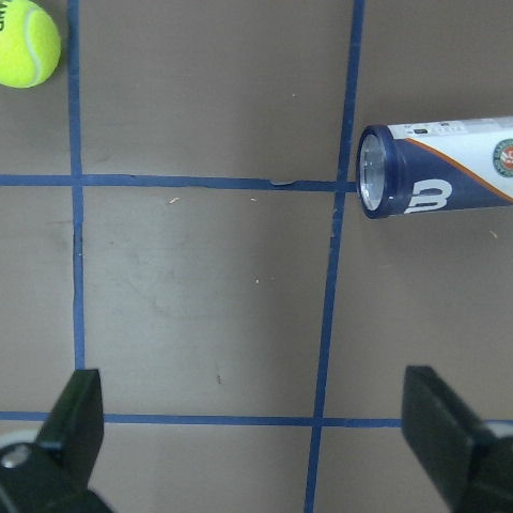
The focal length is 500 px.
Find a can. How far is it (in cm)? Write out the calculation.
Pixel: (434, 166)
Edge pixels: (451, 121), (456, 208)
Apparent span = √((456 - 451)² + (208 - 121)²) = 87 px
Physical span ≈ 6.7 cm
Depth = focal length · physical span / apparent span = 500 · 6.7 / 87 = 38.5 cm
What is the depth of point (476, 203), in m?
0.392
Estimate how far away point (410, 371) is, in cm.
14.0
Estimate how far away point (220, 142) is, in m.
0.440
